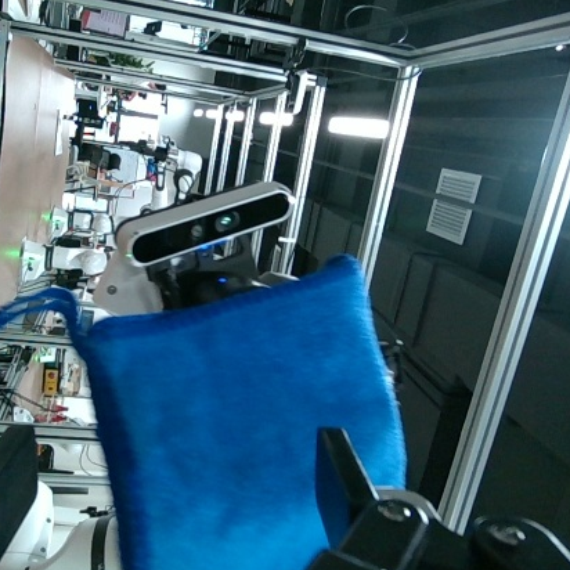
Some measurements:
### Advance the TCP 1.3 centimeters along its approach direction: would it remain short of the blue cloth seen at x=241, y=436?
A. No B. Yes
B.

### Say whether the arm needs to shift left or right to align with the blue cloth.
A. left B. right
B.

